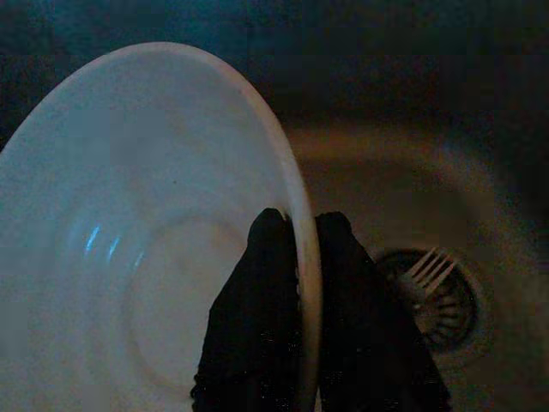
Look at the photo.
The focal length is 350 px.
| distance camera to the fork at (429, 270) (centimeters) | 27.4 |
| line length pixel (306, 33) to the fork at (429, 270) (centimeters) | 21.1 |
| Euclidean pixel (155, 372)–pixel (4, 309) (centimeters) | 7.0 |
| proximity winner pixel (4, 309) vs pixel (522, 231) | pixel (4, 309) |
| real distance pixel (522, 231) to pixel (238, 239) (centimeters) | 24.9 |
